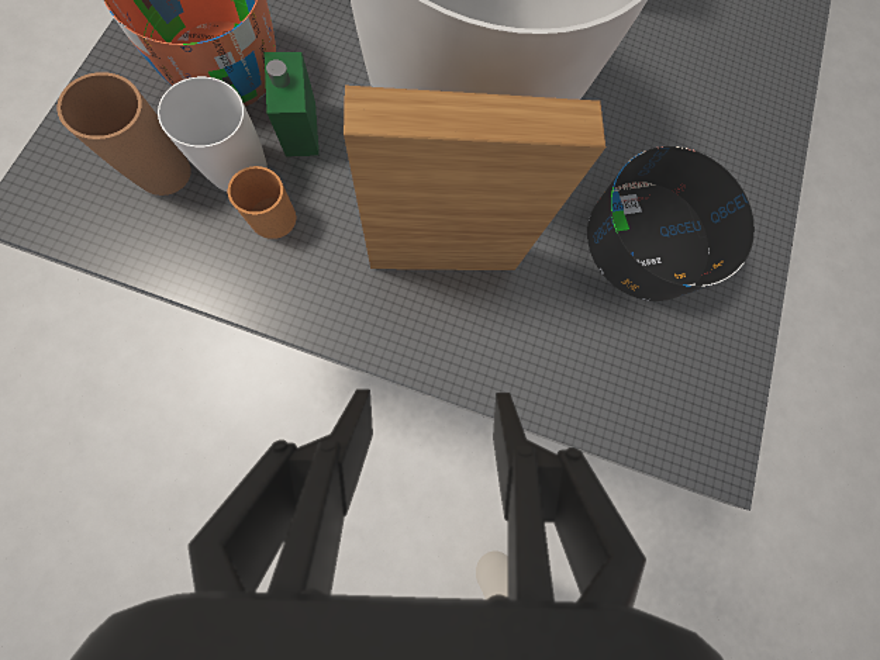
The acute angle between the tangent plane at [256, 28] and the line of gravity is 1°.
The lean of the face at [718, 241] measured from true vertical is 4°.
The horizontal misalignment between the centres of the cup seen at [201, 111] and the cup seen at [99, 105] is 7.1 cm.
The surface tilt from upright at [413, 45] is 3°.
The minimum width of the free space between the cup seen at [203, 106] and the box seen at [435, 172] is 12.2 cm.
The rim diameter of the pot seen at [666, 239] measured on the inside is 14.7 cm.
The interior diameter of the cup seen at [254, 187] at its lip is 4.3 cm.
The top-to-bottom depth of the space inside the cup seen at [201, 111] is 7.3 cm.
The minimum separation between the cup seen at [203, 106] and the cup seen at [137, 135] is 0.6 cm.
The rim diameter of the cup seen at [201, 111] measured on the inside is 6.6 cm.
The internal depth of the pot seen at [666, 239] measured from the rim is 5.6 cm.
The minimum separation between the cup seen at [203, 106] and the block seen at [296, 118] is 1.6 cm.
